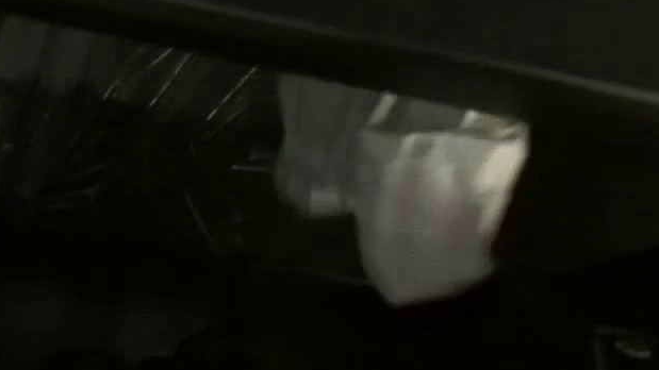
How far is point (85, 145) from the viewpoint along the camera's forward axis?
1.562 ft

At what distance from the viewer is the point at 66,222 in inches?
18.64

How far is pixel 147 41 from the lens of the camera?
126mm

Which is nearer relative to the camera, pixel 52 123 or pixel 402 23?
pixel 402 23

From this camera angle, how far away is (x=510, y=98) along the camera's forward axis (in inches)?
5.00

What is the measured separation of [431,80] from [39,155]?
398 millimetres

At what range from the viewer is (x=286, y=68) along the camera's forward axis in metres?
0.12

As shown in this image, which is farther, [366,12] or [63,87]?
[63,87]

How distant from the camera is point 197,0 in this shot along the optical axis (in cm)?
11.5

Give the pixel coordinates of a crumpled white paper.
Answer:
[438,217]

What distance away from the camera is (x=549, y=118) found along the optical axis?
0.426ft

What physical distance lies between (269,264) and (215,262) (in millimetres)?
35

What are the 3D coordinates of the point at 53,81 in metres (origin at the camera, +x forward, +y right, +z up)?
(0.472, -0.172, 0.065)

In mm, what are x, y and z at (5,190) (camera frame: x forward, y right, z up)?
(466, -202, -4)

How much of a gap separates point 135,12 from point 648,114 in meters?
0.08

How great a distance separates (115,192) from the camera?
0.48 m
